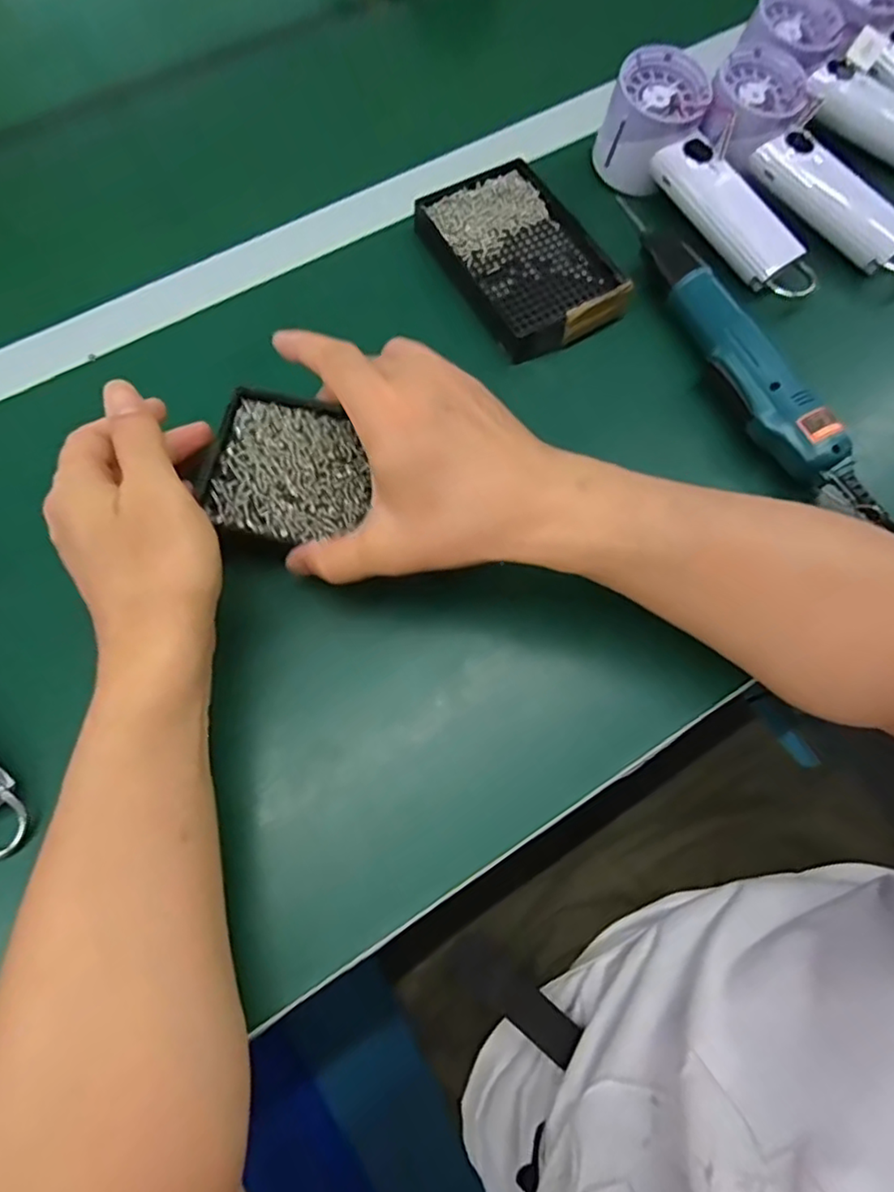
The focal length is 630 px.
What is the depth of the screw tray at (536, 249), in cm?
42.8
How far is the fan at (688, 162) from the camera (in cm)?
44.0
